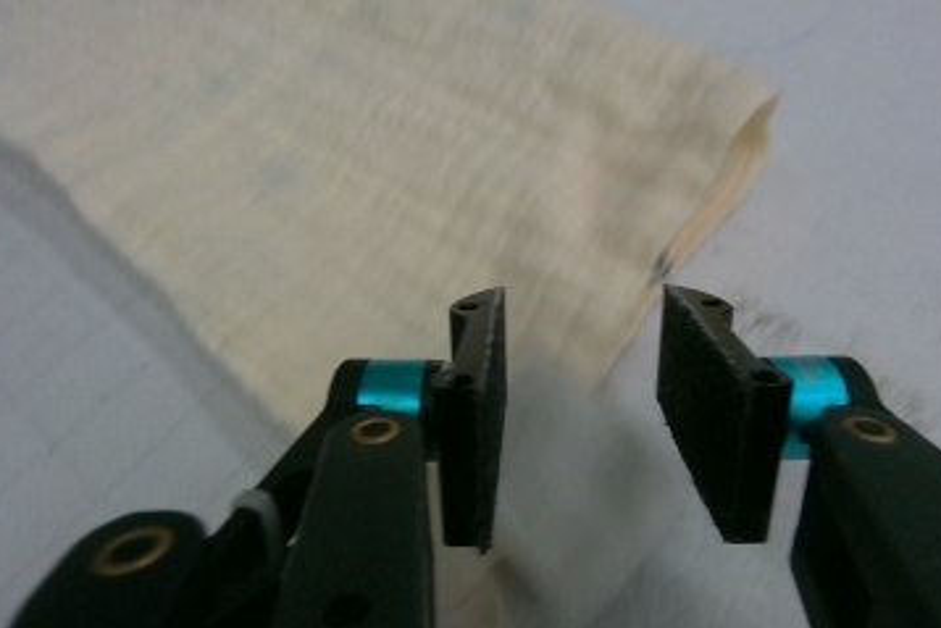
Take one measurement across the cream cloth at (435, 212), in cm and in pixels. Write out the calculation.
True size ≈ 18.1 cm
Edges: (82, 212), (726, 212)
Size in pixels = 726 − 82 = 644 px
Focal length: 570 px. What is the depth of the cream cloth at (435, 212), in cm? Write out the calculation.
Depth = focal length × true size / size in pixels = 570 × 18.1 / 644 = 16.0 cm
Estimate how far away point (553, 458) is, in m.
0.120
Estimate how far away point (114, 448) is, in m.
0.126
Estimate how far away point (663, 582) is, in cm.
10.7
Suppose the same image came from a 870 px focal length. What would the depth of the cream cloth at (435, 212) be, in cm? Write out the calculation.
Depth = focal length × true size / size in pixels = 870 × 18.1 / 644 = 24.5 cm
